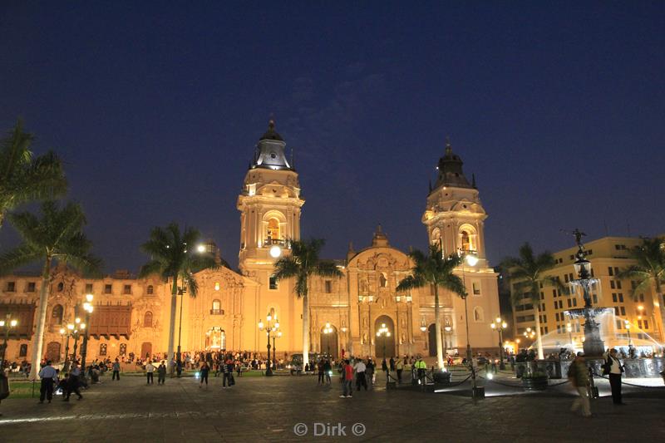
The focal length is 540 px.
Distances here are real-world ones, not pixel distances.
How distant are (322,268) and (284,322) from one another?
16492 mm

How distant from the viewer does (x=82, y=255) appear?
108 feet

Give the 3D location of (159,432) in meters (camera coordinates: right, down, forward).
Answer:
(-3.98, 4.85, 12.43)

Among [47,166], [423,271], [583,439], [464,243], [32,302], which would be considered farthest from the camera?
[464,243]

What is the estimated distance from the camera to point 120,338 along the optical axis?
55906 millimetres

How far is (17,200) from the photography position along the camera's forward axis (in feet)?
79.6

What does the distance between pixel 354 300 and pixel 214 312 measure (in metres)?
16.3

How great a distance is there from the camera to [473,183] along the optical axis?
7550cm

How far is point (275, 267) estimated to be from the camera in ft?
182

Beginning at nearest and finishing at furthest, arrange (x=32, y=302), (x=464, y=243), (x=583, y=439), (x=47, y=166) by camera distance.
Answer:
(x=583, y=439) → (x=47, y=166) → (x=32, y=302) → (x=464, y=243)

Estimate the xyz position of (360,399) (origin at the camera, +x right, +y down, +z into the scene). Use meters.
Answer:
(1.07, 6.82, 20.73)

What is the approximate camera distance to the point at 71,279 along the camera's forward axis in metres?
56.8

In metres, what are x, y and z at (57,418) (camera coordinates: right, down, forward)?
(-7.90, 5.66, 15.55)

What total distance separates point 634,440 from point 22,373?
46.2 m

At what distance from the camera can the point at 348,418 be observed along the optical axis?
14633mm

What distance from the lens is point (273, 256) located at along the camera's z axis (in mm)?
63531

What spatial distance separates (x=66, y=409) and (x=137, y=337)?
39745mm

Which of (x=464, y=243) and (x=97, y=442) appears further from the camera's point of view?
(x=464, y=243)

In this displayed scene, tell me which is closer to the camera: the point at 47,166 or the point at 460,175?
the point at 47,166

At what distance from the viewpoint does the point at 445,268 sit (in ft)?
144

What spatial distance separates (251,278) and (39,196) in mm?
37545

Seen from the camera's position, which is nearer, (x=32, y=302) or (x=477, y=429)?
(x=477, y=429)

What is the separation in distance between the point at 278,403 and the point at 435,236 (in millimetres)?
59457
